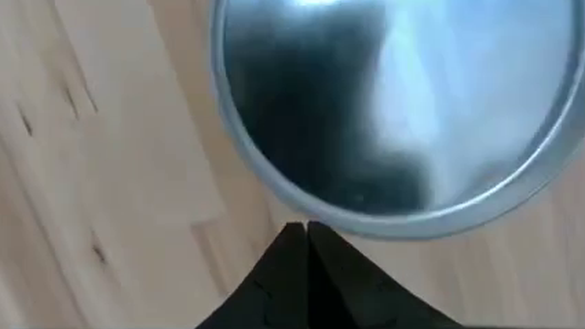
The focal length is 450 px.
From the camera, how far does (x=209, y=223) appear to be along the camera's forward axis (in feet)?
0.762

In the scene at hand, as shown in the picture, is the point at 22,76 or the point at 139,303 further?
the point at 139,303

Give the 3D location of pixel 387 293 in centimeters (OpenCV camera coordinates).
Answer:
(1.5, 2.0, 7.1)

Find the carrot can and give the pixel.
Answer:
[410, 62]

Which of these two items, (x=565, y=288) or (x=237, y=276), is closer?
(x=565, y=288)

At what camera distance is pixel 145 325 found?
0.242 m

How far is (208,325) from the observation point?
0.198 feet

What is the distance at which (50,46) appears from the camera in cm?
21.0

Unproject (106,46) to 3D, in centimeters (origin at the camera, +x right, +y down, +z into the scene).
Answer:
(-9.1, -5.8, 21.2)

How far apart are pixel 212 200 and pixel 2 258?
0.121 m

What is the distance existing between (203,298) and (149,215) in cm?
5.4

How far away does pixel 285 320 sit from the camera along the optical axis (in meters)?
0.062

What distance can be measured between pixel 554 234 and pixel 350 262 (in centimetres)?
14.5

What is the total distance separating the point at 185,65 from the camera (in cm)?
21.6

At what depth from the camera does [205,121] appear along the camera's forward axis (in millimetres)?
222

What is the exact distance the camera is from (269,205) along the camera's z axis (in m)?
0.232

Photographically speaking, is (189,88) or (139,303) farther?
(139,303)

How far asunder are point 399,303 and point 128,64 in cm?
18.8
